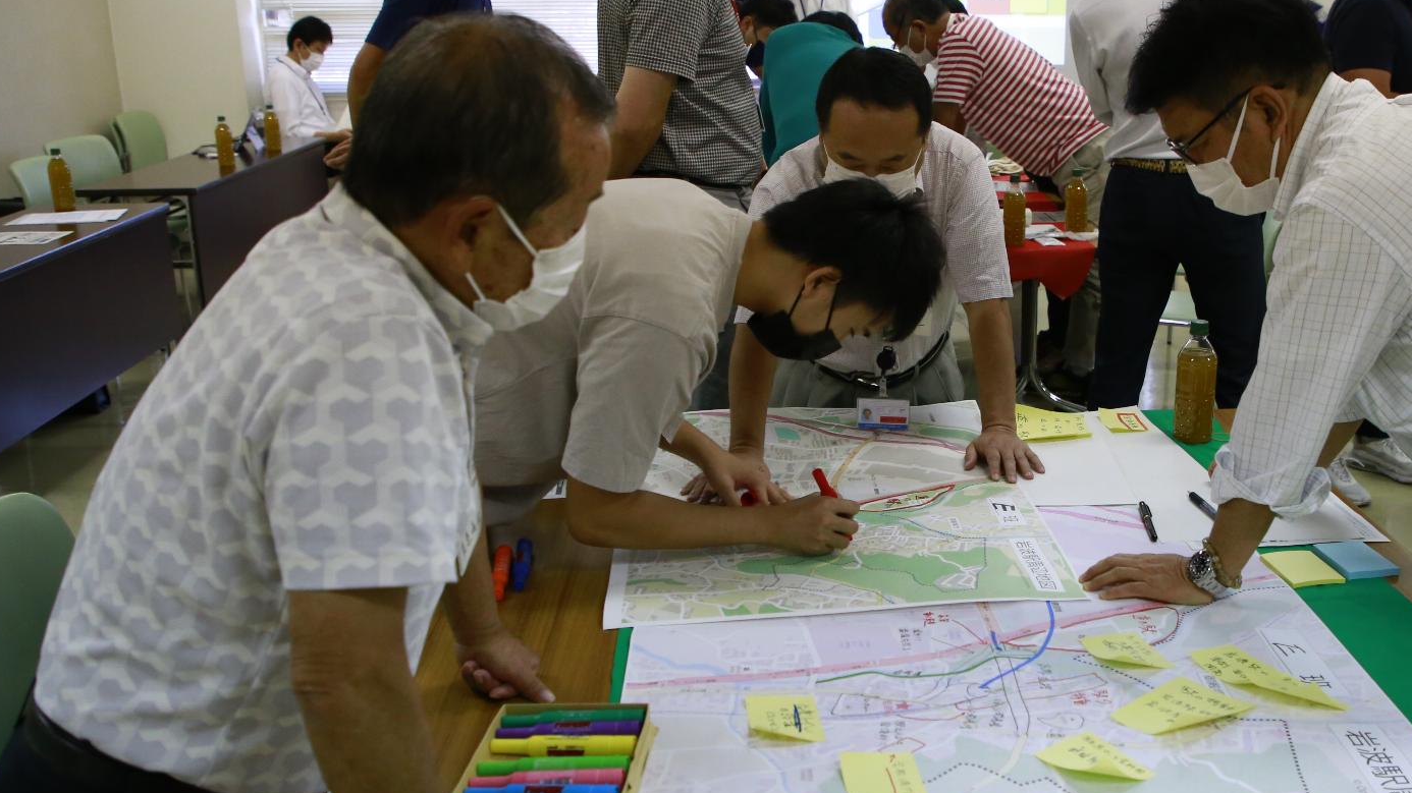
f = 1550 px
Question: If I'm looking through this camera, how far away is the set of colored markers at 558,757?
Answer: 148.5 centimetres.

